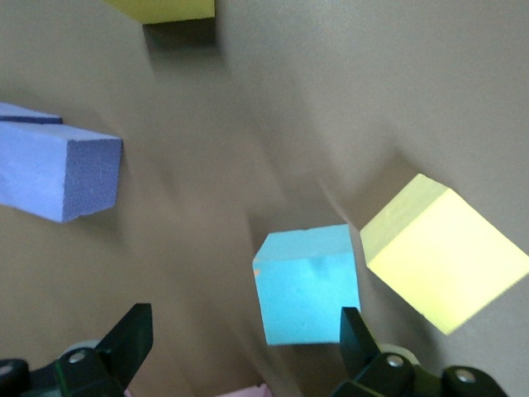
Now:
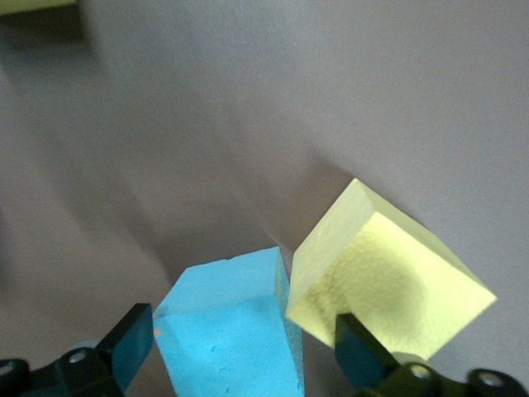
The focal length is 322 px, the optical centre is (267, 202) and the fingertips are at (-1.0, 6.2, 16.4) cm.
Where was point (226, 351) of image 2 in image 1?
[308, 292]
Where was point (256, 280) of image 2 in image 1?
[335, 244]
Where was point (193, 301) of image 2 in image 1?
[284, 253]
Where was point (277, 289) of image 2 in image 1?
[352, 250]
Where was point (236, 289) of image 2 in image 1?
[319, 248]
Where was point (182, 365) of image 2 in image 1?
[273, 298]
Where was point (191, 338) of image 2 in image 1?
[283, 279]
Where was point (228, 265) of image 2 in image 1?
[307, 234]
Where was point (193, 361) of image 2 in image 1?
[282, 296]
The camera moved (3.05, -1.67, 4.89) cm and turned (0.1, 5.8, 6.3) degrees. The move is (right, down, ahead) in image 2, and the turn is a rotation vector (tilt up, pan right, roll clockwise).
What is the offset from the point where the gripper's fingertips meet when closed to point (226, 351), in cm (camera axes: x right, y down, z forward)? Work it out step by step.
In image 1: (308, 292)
Lens distortion: small
Without the rotation = (308, 292) rotated by (-0.1, -5.8, -6.3) degrees = (285, 289)
Shift in y = 289 - 351 = -62 px
Pixels from centre = 289 - 202 = 87 px
Depth = (focal length * move down - pixels from centre * move ahead) / shift = (322 * (-1.67) - 87 * 4.89) / (-62) = (-537.74 - 425.43) / (-62) = -963.17 / (-62) = 15.5 cm
Right of the camera = (x - centre x) * depth / focal length = (226 - 267) * 15.5 / 322 = -2.0 cm
Down from the camera = (y - centre y) * depth / focal length = (351 - 202) * 15.5 / 322 = 7.2 cm
From the fingertips = (right, down, depth) - fingertips = (-2.0, 7.2, 15.5) - (-1.0, 6.2, 16.4) = (-1.0, 1.0, -0.9) cm
Would closing now pinch that exact spot? yes
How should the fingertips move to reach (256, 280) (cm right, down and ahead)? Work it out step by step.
In image 1: (335, 244)
Lens distortion: small
Without the rotation = (335, 244) rotated by (-0.1, -5.8, -6.3) degrees = (306, 238)
Shift in x = 306 - 256 = 50 px
Pixels from centre = 306 - 267 = 39 px
Depth = (focal length * move right - pixels from centre * move ahead) / shift = (322 * 3.05 - 39 * 4.89) / 50 = (982.1 - 190.71) / 50 = 791.39 / 50 = 15.8 cm
Right of the camera = (x - centre x) * depth / focal length = (256 - 267) * 15.8 / 322 = -0.5 cm
Down from the camera = (y - centre y) * depth / focal length = (280 - 202) * 15.8 / 322 = 3.8 cm
From the fingertips = (right, down, depth) - fingertips = (-0.5, 3.8, 15.8) - (-1.0, 6.2, 16.4) = (0.5, -2.4, -0.6) cm
Would closing now pinch that exact spot? no
